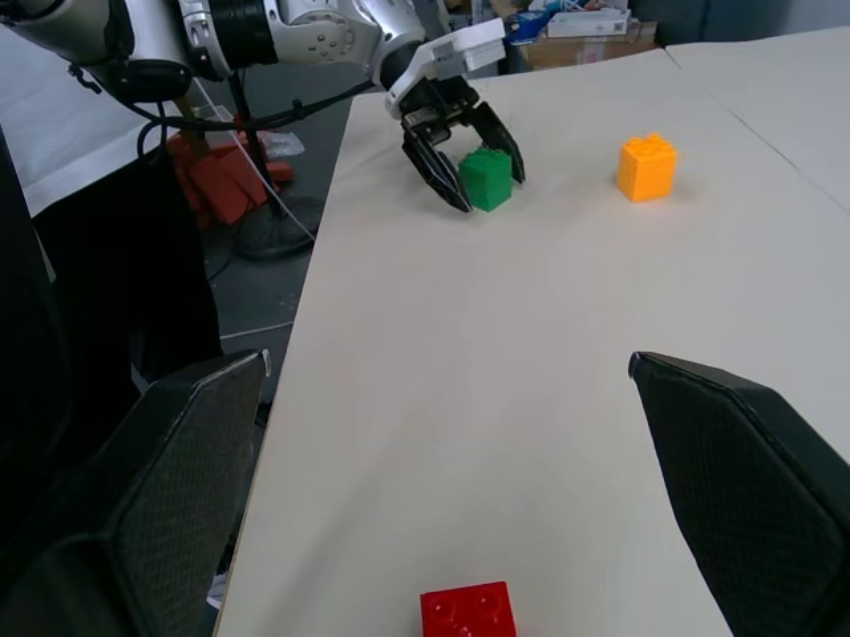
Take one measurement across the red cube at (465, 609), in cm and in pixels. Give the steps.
True size ~ 3.2 cm
Edges: (421, 609), (511, 609)
Apparent size = 511 - 421 = 90 px
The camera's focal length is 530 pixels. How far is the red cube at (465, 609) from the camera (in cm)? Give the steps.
Distance from the camera = focal length * true size / apparent size = 530 * 3.2 / 90 = 18.8 cm
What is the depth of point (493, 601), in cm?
18.4
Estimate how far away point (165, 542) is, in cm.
6.0
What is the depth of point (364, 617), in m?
0.21
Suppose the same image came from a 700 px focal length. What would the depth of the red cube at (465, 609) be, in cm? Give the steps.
Distance from the camera = focal length * true size / apparent size = 700 * 3.2 / 90 = 24.9 cm
